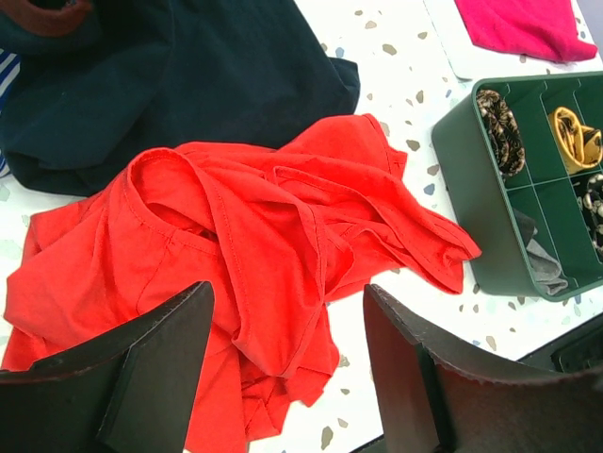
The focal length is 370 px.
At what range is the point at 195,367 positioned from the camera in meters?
0.12

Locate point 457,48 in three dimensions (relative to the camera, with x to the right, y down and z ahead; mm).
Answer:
(199, -240, 483)

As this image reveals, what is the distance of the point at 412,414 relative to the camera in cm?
8.2

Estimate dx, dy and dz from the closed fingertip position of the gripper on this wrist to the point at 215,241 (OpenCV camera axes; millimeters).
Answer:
(-62, -16, 130)

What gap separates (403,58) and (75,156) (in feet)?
1.28

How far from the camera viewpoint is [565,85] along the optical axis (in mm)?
435

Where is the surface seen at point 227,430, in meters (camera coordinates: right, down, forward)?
(-0.064, 0.161, 0.293)

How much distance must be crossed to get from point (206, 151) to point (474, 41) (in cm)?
41.2

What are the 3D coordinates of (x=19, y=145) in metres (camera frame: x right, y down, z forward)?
(-0.195, -0.057, 0.246)

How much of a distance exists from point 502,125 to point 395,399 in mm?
400

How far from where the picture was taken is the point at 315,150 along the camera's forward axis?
350 mm

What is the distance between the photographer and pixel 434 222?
38.3 cm

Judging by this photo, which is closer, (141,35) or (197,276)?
(141,35)

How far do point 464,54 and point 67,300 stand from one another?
522 millimetres

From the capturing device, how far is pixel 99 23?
21.6 centimetres

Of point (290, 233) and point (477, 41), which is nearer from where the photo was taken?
point (290, 233)

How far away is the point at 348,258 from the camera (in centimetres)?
34.3

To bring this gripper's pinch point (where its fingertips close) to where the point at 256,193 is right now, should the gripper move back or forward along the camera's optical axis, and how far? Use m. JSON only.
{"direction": "forward", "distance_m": 0.121}

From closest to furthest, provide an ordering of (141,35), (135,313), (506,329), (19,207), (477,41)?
(141,35) → (135,313) → (19,207) → (506,329) → (477,41)

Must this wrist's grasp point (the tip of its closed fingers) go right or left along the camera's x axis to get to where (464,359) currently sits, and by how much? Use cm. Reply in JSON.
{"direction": "right", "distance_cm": 4.0}

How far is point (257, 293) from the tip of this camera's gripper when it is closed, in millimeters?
131

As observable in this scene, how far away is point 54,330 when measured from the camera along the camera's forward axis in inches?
9.70

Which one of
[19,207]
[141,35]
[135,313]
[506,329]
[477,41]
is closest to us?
[141,35]

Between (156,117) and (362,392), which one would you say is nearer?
(156,117)

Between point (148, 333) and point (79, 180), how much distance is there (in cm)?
24.6

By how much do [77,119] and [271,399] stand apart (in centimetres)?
26.9

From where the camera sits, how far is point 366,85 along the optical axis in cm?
43.6
